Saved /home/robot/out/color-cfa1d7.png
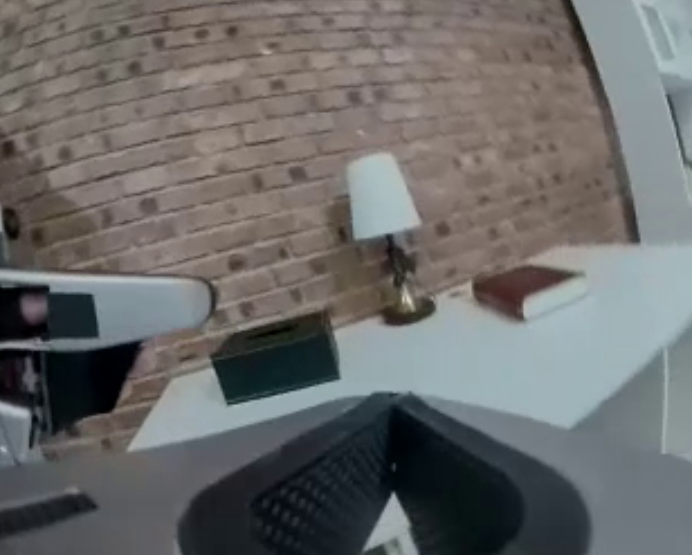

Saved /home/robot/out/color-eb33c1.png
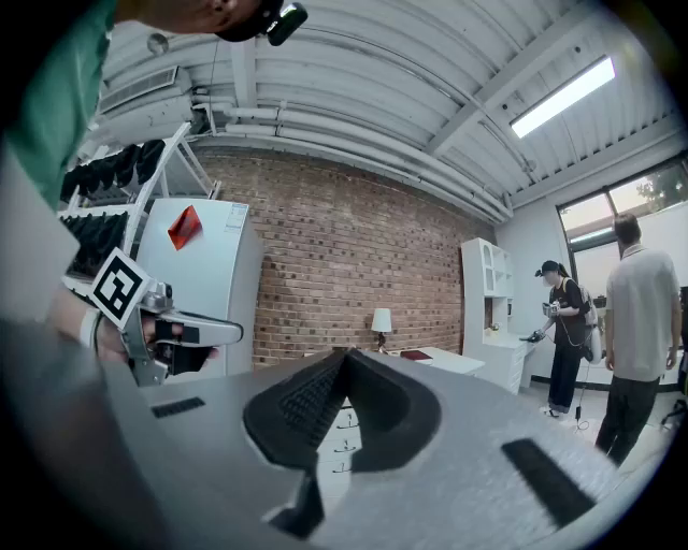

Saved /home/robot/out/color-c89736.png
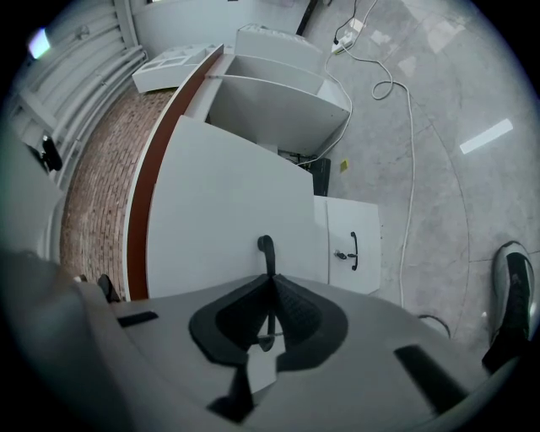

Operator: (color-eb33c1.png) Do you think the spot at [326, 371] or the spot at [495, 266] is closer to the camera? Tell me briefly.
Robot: That would be the spot at [326, 371].
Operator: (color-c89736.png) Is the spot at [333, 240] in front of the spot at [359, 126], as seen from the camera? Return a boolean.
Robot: True
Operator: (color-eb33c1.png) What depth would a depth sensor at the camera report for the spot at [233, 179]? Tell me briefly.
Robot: Around 1178 millimeters.
